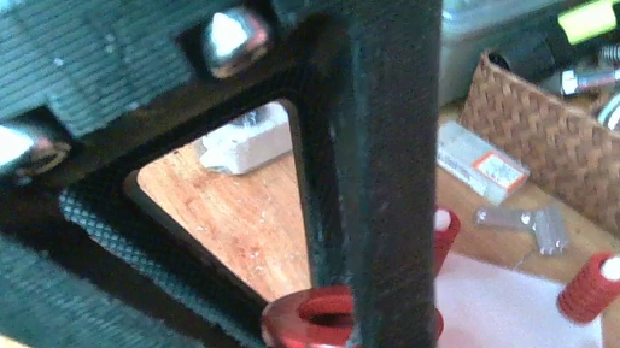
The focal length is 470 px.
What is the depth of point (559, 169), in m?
0.419
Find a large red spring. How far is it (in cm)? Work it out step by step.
Position in the image: (604, 276)
Endpoints: (579, 272), (609, 303)
Size in pixels = sqrt((609 - 579)^2 + (303 - 272)^2) = 43 px
Physical size ≈ 2.8 cm
Depth = focal length * physical size / size in pixels = 470 * 2.8 / 43 = 30.6 cm
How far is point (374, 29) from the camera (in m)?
0.043
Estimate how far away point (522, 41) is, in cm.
41.5
